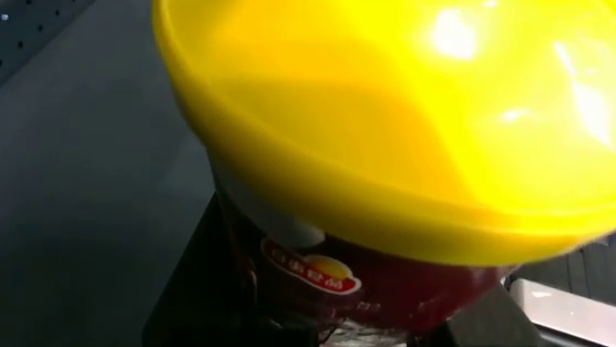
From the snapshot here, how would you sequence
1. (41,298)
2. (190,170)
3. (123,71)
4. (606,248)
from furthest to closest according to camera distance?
(606,248)
(123,71)
(190,170)
(41,298)

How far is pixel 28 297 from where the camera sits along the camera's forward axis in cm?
20.2

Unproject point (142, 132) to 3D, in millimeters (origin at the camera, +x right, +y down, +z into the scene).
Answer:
(-131, -32, 282)

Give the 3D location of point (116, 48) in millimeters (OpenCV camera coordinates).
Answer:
(-181, -119, 335)

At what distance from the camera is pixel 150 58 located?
0.334 m

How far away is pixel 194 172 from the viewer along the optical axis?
0.268 m

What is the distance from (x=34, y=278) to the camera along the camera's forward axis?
0.208 m

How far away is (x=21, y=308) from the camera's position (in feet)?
0.650

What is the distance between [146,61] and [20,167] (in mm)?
141

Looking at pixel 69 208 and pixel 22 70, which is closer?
pixel 69 208

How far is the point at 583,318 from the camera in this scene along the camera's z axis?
16.56 inches

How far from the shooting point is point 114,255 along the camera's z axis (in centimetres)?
22.4

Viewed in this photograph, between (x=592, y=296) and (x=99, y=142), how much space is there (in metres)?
0.560

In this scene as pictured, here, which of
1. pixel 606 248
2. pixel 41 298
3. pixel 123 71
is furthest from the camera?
pixel 606 248

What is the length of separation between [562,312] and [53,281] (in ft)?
1.614

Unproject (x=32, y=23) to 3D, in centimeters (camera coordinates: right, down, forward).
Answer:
(-23.6, -12.9, 30.0)

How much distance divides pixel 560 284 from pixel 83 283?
1.645 ft

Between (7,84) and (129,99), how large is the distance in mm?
98

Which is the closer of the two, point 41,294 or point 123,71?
point 41,294

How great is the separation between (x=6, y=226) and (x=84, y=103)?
114 mm

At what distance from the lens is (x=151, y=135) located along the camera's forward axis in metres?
0.281

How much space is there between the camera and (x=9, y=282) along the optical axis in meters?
0.204
